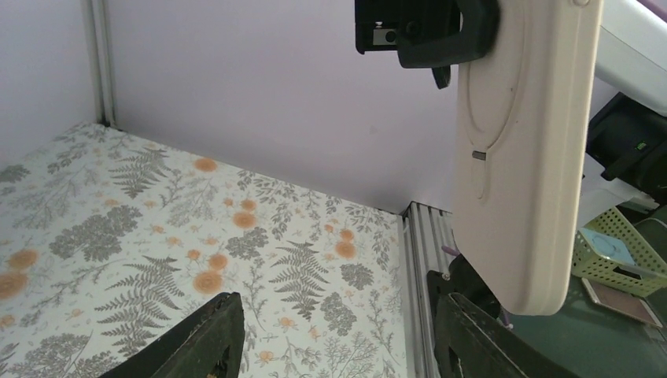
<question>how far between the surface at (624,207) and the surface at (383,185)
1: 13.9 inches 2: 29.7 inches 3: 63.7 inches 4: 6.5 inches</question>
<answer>2</answer>
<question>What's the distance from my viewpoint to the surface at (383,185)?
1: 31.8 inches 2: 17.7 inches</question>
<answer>1</answer>
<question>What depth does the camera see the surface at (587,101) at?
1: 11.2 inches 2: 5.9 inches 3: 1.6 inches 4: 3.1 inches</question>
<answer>4</answer>
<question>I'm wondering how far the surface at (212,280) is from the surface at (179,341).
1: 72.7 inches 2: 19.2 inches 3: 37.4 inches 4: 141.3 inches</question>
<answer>2</answer>
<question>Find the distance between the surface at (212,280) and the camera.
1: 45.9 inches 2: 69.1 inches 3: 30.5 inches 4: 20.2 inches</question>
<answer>4</answer>
